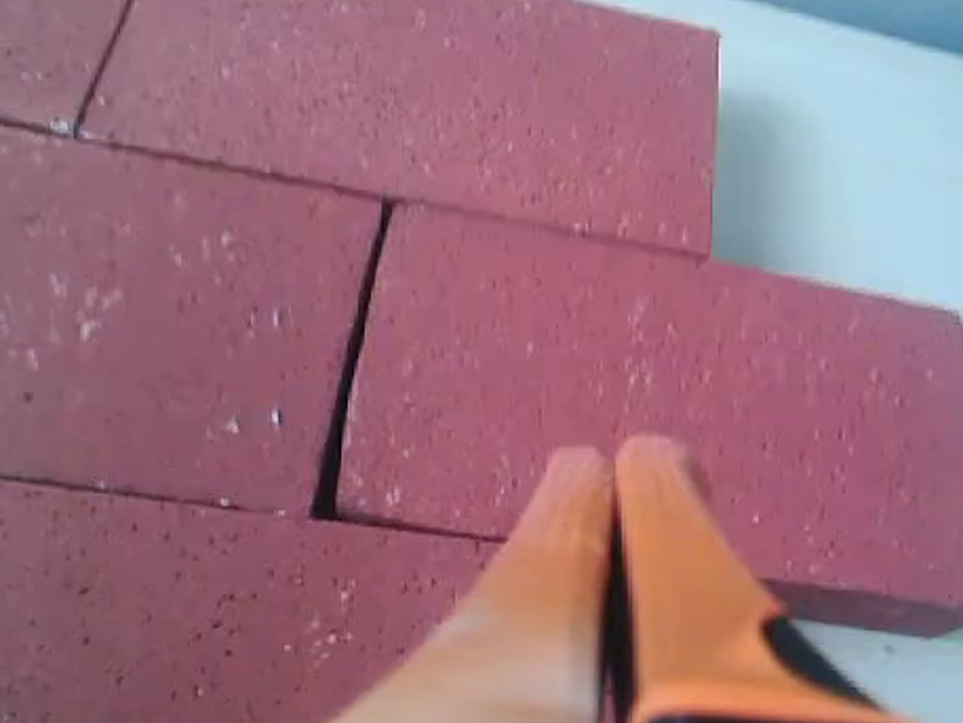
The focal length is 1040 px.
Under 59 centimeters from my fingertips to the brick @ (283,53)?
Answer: yes
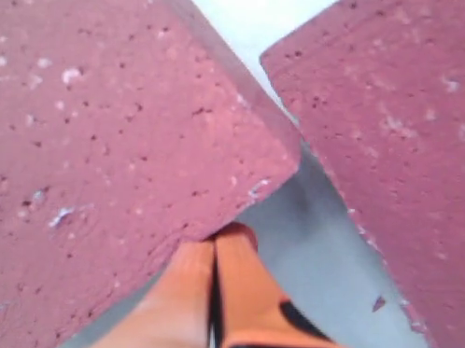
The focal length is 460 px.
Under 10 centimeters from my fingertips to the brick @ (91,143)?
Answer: yes
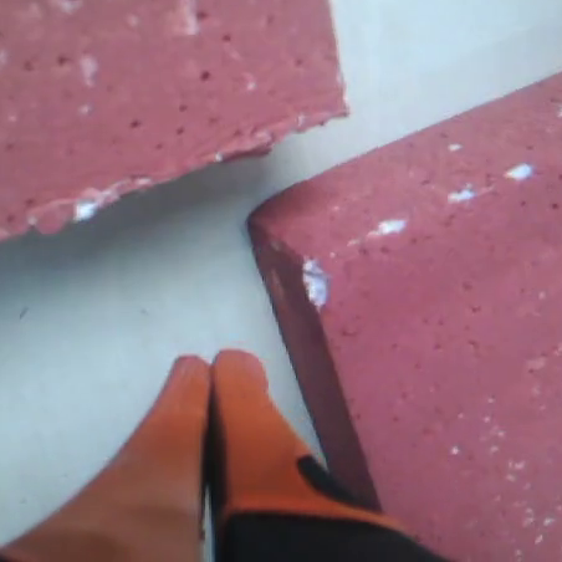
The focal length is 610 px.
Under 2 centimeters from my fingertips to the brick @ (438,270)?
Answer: no
